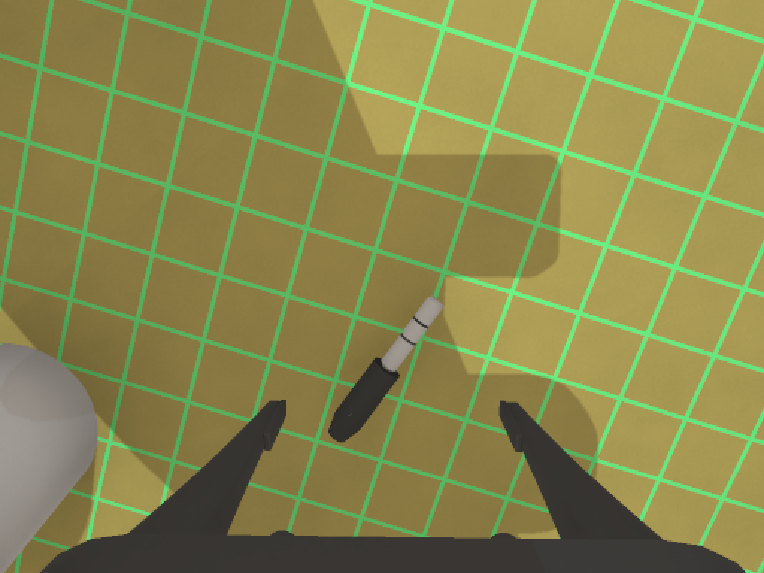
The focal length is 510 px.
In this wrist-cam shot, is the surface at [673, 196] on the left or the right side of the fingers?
Right
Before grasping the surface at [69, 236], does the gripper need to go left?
Yes
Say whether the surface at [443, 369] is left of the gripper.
No
